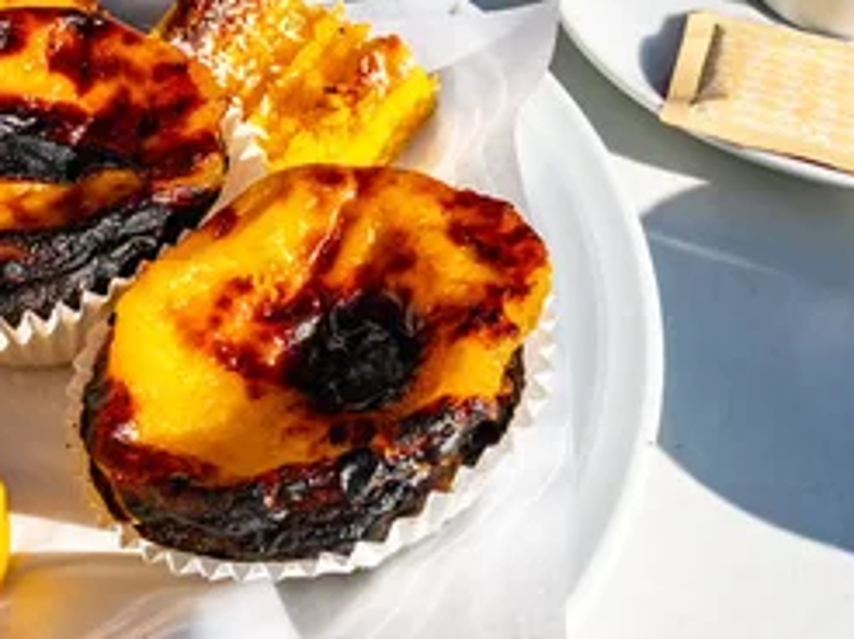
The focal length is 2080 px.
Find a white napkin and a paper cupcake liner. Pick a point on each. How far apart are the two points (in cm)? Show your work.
White napkin: at (57, 599), depth ≈ 32.9 cm
Paper cupcake liner: at (362, 550), depth ≈ 31.8 cm
Difference in the image plane ≈ 4.9 cm
Depth difference = 32.9 - 31.8 = 1.1 cm
Distance = √(difference in the image plane² + depth difference²) = √(4.9² + 1.1²) = 5.0 cm
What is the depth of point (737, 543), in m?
0.342
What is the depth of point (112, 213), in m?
0.348
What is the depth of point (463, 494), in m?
0.321
